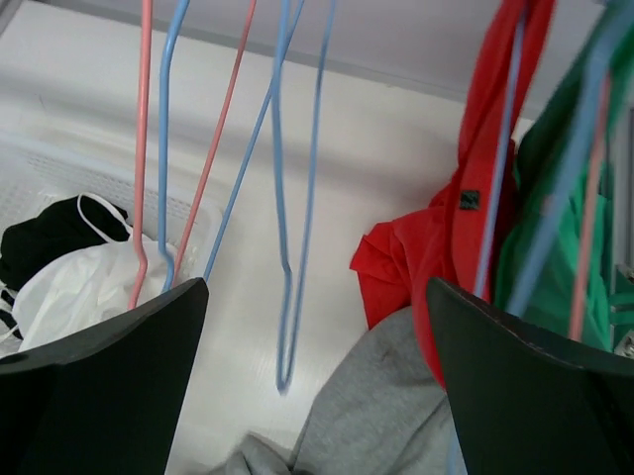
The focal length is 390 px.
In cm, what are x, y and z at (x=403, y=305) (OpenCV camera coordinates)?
(11.3, 8.3, 51.2)

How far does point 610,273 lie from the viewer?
491mm

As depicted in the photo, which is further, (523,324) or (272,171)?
(272,171)

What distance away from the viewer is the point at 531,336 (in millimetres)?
88

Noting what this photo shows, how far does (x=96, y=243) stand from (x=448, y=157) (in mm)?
499

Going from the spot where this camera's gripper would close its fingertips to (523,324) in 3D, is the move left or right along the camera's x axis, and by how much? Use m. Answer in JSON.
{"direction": "right", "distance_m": 0.054}

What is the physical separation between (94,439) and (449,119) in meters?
0.622

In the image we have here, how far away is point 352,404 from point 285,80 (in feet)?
1.615

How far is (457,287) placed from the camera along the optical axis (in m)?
0.131

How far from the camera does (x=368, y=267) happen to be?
526 millimetres

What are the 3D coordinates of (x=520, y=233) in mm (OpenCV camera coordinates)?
(162, -8, 307)

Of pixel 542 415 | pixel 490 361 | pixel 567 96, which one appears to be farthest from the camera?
pixel 567 96

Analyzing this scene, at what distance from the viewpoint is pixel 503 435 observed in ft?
0.294

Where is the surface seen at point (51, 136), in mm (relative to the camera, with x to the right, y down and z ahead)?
(-413, -165, 591)

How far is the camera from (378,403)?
0.488 m

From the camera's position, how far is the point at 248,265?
0.537 meters

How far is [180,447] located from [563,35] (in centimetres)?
70.7

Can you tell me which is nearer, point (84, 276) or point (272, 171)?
point (84, 276)

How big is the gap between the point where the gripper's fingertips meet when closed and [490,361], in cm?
7.1

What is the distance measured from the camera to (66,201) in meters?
0.508

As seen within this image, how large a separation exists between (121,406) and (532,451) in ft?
0.293

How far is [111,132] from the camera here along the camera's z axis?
59.3cm

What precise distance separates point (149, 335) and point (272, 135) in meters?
0.526

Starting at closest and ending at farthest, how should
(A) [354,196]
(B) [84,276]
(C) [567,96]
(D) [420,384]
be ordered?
(C) [567,96]
(B) [84,276]
(D) [420,384]
(A) [354,196]

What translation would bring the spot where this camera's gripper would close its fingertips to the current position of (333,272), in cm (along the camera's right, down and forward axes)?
(2.2, 2.4, 38.5)

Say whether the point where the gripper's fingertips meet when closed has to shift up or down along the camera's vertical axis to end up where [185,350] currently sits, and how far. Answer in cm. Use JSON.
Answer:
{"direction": "down", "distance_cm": 1.9}

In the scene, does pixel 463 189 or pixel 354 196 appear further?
pixel 354 196
